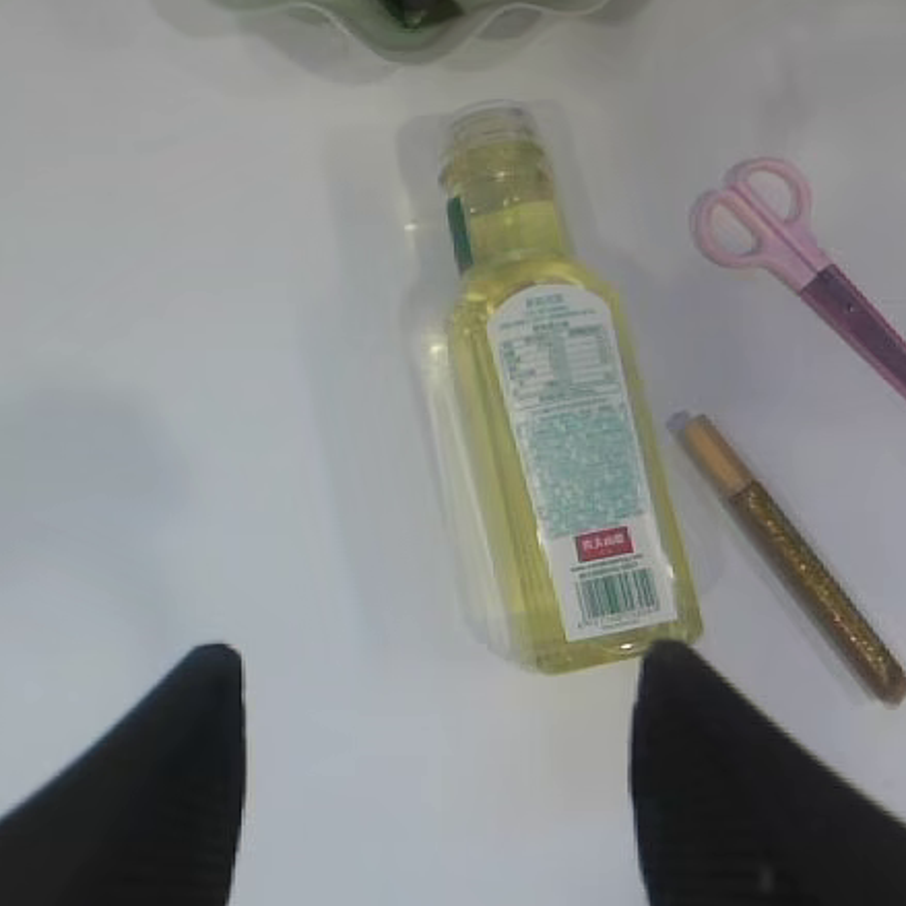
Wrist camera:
* **lateral move to align with the bottle seen at (556,469):** right 4.0 cm
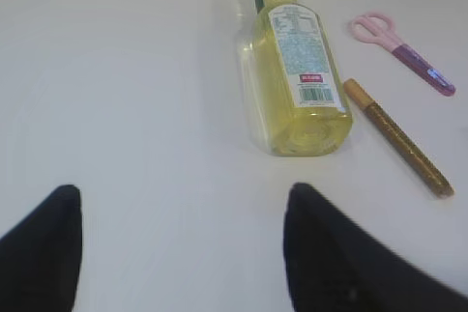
* **lateral move to align with the yellow bottle seen at (296,62):** right 9.7 cm
